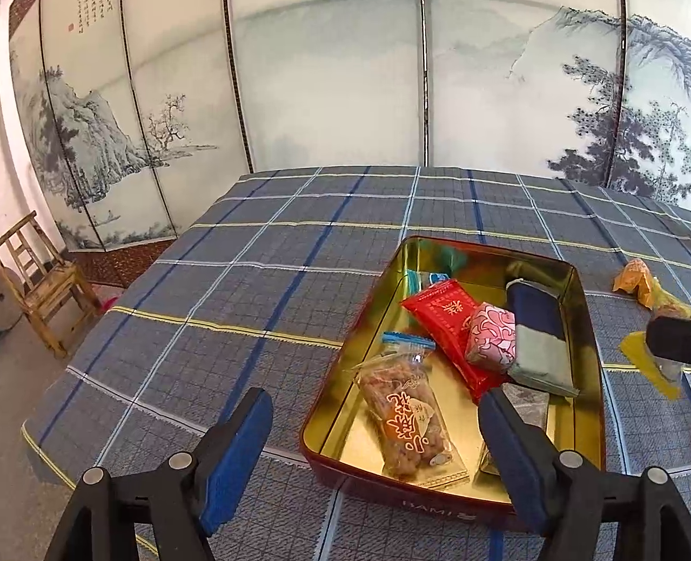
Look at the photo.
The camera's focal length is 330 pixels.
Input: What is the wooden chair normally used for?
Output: It is normally used for sitting on.
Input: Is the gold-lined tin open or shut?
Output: The gold-lined tin is open.
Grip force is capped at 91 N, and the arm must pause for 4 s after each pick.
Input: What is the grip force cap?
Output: The grip force cap is 91 N.
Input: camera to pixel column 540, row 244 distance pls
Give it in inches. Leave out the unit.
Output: 15.2
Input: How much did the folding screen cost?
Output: The photo can't show what the folding screen cost.
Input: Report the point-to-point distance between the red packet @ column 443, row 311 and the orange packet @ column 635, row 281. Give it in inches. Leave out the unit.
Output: 9.6
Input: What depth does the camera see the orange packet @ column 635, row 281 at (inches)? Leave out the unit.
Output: 10.6
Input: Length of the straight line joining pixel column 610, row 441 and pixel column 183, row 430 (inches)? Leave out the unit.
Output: 13.3
